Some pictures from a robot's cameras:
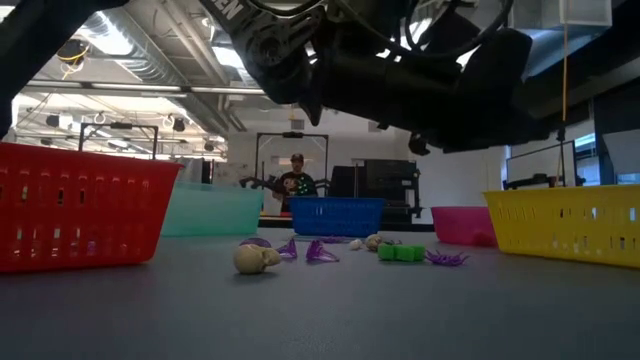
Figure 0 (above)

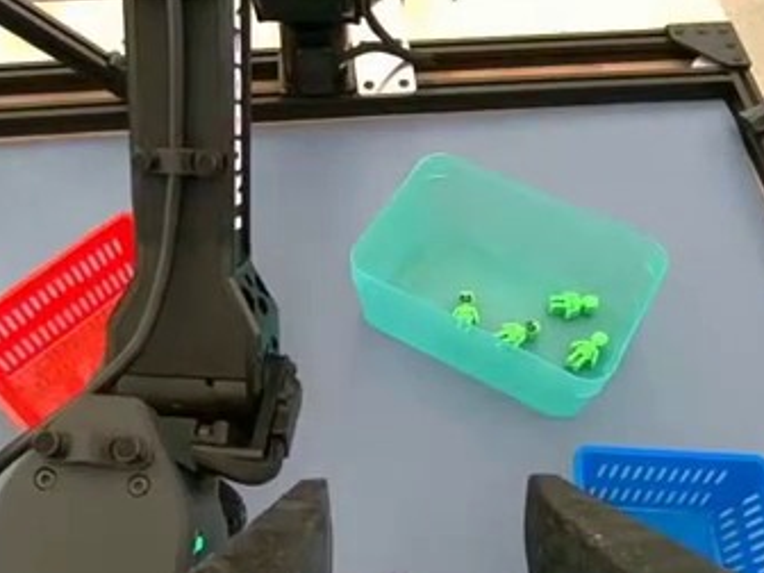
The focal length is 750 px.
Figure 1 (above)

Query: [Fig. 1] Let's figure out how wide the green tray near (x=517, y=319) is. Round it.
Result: About 0.20 m
